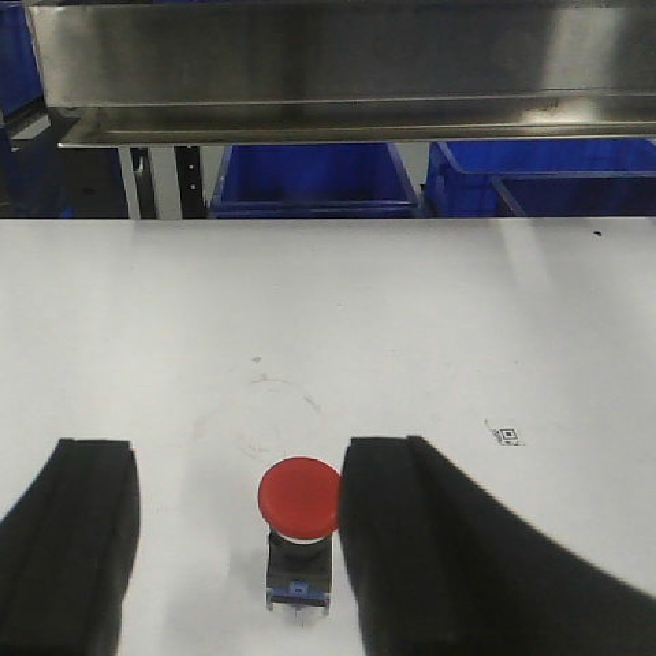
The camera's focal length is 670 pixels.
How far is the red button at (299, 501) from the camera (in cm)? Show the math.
True size ≈ 3.6 cm
Opposite edges: (299, 458), (299, 539)
Size in pixels = 539 - 458 = 81 px
Distance from the camera = focal length * true size / size in pixels = 670 * 3.6 / 81 = 29.8 cm
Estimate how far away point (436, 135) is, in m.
0.518
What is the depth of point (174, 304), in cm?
48.4
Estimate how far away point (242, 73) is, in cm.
48.6
